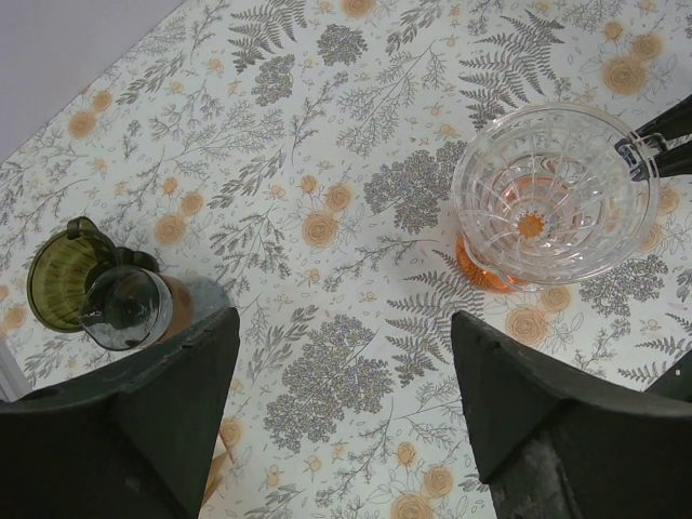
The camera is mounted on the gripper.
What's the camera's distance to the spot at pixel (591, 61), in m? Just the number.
0.456
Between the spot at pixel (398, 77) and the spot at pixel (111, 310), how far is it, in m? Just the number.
0.391
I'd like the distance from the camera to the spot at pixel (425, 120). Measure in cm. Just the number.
47.4
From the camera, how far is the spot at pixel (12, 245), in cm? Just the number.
53.0
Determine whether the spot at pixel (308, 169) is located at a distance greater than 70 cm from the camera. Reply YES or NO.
NO
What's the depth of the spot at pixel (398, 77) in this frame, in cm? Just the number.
48.9
